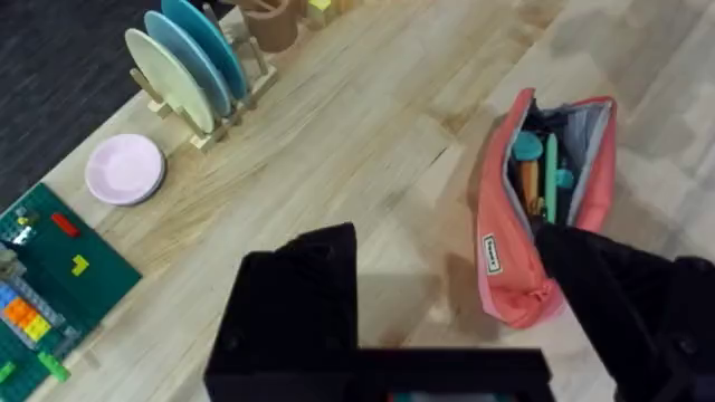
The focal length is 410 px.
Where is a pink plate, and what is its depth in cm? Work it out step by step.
Position in the image: (126, 168)
Edges: (85, 170), (165, 170)
Size in pixels = 165 − 85 = 80 px
Physical size ≈ 8.4 cm
Distance = focal length × physical size ÷ size in pixels = 410 × 8.4 ÷ 80 = 43.0 cm
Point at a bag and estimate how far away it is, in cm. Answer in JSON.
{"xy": [508, 262], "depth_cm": 35.3}
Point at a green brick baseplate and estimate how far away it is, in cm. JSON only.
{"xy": [50, 268], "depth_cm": 41.1}
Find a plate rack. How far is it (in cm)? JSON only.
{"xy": [216, 133], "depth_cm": 44.4}
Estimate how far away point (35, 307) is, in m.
0.350
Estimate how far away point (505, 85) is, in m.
0.472
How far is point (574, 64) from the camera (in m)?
0.481
